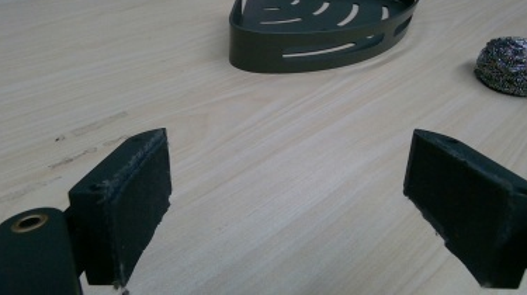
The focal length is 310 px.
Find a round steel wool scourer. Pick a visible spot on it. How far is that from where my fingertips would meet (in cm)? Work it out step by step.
Where the fingertips would meet: at (289, 143), depth ≈ 11.2 cm
Round steel wool scourer: at (516, 69), depth ≈ 26.4 cm
Forward = object depth − fingertip depth = 26.4 − 11.2 = 15.2 cm
Right of the fingertips ≈ 21.3 cm
Down from the fingertips ≈ -5.6 cm
Straight-line distance = √(forward² + right² + down²) = √(15.2² + 21.3² + (-5.6)²) = 26.8 cm
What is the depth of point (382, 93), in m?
0.270
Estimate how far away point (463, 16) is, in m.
0.414
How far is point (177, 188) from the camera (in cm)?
18.6
